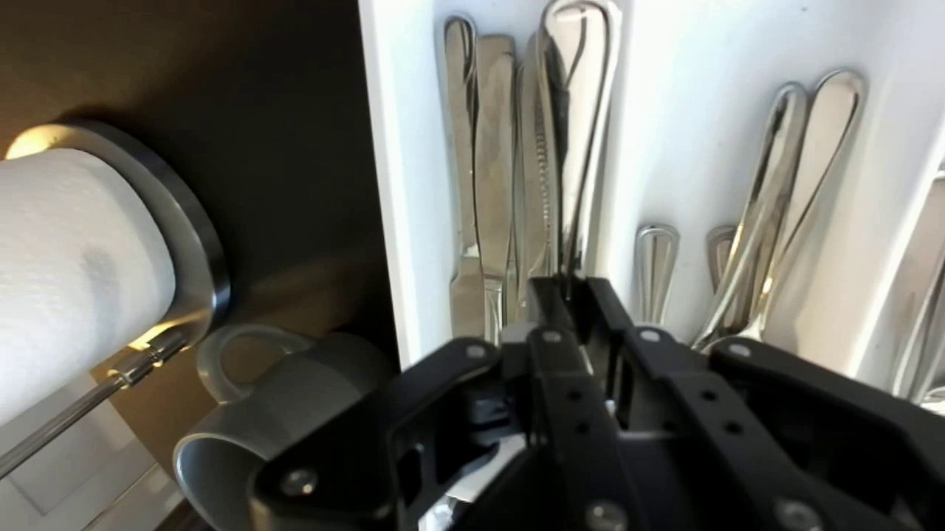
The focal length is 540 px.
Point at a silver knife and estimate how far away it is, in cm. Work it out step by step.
Pixel: (493, 163)
Edges: (475, 188), (512, 189)
Apparent size = √((512 − 475)² + (189 − 188)²) = 37 px
Actual size ≈ 1.8 cm
Depth = focal length × actual size ÷ apparent size = 540 × 1.8 ÷ 37 = 26.3 cm
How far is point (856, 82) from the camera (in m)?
0.193
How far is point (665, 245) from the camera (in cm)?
24.2
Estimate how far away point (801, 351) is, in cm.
23.8
